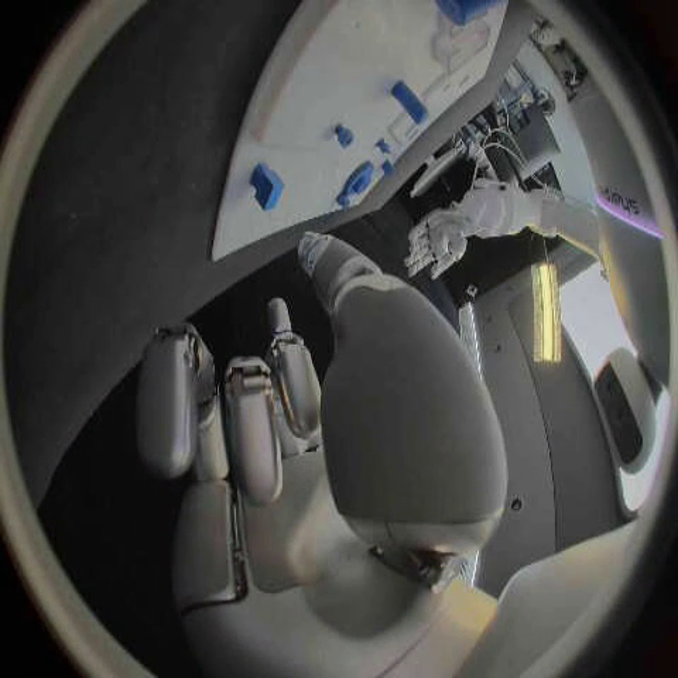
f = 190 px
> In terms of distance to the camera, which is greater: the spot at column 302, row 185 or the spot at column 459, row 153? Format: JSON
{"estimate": "spot at column 459, row 153"}
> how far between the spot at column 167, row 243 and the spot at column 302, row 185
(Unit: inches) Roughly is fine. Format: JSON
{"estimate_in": 6}
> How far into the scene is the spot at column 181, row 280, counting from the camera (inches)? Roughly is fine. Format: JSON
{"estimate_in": 6}
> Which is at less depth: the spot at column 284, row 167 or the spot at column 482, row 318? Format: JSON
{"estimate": "spot at column 284, row 167"}
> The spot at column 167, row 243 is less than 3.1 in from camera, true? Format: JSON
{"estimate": false}
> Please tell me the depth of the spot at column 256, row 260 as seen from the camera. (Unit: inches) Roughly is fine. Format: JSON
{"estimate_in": 11}
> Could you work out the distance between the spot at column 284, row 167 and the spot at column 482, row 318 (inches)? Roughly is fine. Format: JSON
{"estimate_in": 118}
